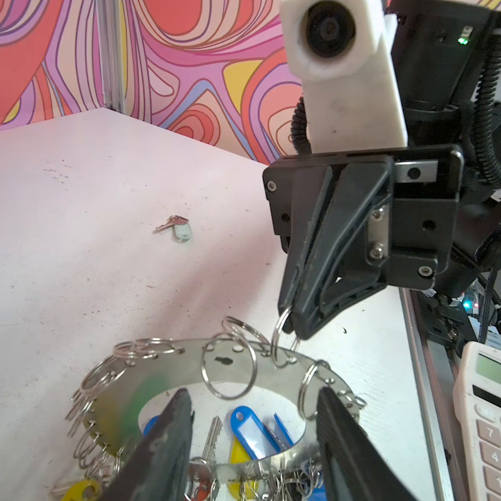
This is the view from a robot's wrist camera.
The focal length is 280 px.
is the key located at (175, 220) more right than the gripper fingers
No
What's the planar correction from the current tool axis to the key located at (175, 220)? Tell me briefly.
Move the gripper 11.3cm left and 6.4cm down.
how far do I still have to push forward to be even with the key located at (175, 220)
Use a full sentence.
Projected onto the approach axis, the distance from the fingertips to the key located at (175, 220) comes to 31.5cm.
